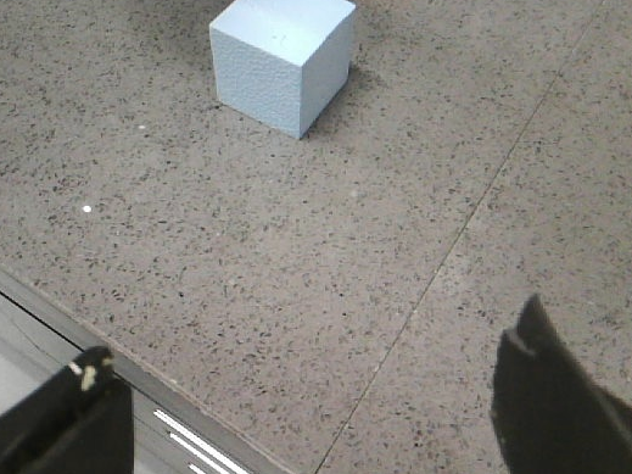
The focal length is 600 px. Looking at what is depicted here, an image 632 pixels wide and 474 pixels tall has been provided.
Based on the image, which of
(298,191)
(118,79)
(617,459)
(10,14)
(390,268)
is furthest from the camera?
(10,14)

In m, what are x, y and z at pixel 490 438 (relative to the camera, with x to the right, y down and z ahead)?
(0.078, 0.090, 0.276)

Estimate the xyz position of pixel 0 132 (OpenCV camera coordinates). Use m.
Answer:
(-0.186, -0.062, 0.349)

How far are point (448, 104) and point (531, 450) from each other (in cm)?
30.7

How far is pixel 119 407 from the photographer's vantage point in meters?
0.110

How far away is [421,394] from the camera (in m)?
0.284

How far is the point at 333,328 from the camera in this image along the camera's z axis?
298mm

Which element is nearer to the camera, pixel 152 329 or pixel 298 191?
pixel 152 329

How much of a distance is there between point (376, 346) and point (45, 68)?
0.887 ft

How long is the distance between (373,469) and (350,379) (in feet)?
0.132

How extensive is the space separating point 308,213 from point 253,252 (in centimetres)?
3.9

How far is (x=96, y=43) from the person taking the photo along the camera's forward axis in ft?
1.282

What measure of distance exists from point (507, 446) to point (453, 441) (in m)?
0.174

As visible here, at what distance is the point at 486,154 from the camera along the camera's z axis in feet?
1.184

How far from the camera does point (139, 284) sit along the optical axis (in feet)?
0.998

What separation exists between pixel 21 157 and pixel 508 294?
280mm

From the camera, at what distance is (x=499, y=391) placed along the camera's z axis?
0.373 ft

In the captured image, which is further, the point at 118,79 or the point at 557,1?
the point at 557,1

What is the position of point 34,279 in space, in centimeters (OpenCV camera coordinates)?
(-14.3, 2.2, 30.2)

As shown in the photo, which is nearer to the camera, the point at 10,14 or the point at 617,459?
the point at 617,459

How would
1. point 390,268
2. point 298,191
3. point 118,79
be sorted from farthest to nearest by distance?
point 118,79
point 298,191
point 390,268

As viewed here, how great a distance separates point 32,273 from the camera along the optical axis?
0.996ft

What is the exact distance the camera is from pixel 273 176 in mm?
344
